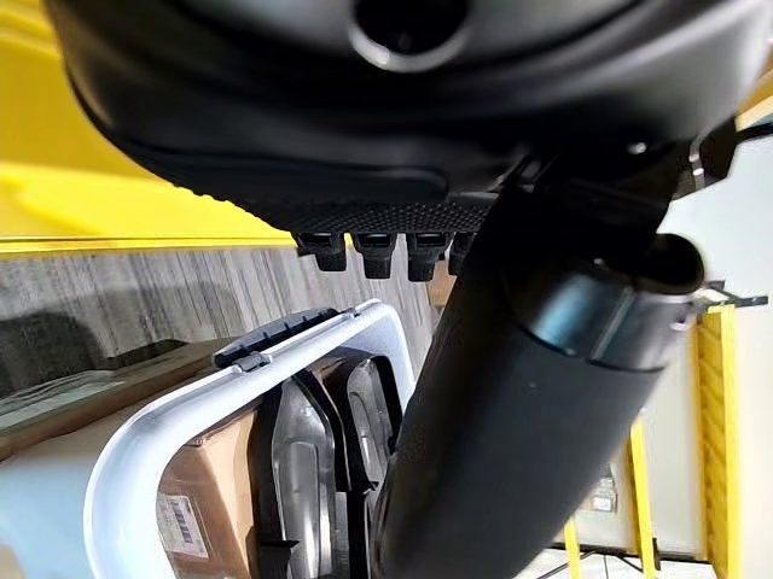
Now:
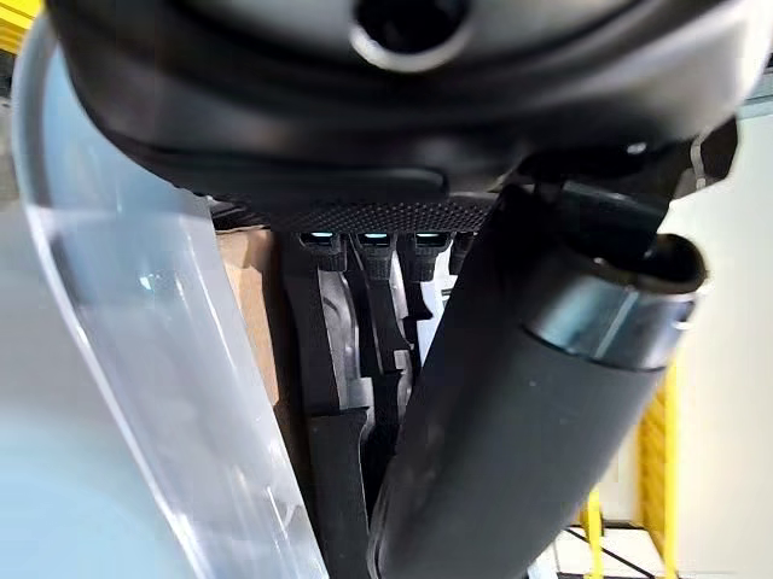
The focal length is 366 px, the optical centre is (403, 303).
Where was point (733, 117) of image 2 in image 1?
on the gripper
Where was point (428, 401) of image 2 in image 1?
on the gripper
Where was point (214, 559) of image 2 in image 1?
out of view
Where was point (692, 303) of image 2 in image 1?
on the gripper
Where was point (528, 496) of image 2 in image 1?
on the gripper
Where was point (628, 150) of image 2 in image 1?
on the gripper
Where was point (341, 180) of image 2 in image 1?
on the gripper
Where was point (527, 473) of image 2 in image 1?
on the gripper
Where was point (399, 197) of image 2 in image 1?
on the gripper
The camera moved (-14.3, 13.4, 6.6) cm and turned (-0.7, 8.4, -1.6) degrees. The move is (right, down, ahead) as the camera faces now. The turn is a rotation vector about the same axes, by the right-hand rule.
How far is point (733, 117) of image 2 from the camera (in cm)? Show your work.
Match in image 1: it moves with the camera, so can't triangulate
Depth by eye ~ 5.2 cm
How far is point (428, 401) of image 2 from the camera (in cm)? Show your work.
Match in image 1: it moves with the camera, so can't triangulate
Depth by eye ~ 7.4 cm
